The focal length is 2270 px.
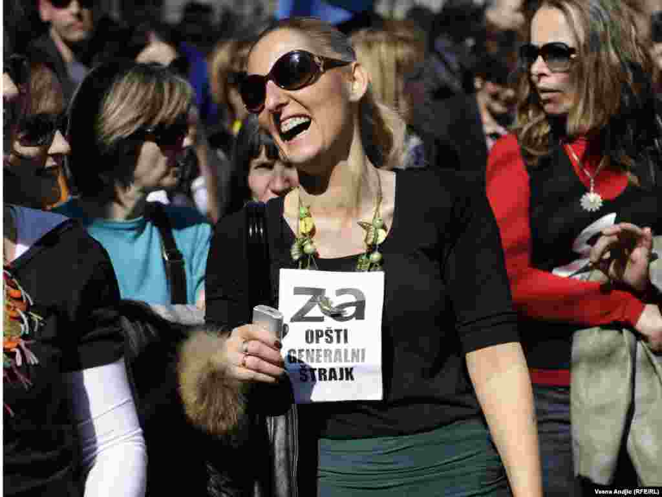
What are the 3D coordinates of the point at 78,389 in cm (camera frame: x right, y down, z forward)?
(-53, 29, 474)

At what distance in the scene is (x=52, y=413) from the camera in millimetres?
4551

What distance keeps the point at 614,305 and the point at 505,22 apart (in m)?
7.51

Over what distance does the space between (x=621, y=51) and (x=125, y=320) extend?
2.69 m

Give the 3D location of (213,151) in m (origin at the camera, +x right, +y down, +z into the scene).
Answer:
(-0.67, -0.55, 12.83)

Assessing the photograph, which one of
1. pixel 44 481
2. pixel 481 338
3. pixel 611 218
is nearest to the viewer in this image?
pixel 44 481

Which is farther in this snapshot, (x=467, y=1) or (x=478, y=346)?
(x=467, y=1)

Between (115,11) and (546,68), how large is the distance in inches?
793

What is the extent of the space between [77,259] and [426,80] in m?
9.93

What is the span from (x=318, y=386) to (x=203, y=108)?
35.6 feet

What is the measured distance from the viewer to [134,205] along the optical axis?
8.17 m

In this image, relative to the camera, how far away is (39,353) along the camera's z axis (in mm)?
4512

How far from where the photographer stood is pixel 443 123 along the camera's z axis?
39.8ft

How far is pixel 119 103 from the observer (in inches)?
321

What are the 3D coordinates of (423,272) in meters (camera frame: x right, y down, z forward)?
(0.23, 0.06, 5.57)

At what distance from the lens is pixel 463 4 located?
2250 cm

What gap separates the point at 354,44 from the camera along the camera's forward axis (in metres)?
12.2

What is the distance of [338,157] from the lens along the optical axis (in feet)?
19.6

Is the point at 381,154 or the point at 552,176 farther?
the point at 552,176

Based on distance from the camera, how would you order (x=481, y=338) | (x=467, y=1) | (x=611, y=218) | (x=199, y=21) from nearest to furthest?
(x=481, y=338), (x=611, y=218), (x=199, y=21), (x=467, y=1)

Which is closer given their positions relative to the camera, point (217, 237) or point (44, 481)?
point (44, 481)

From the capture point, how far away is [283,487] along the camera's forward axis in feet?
17.0

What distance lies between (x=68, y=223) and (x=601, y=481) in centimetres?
303
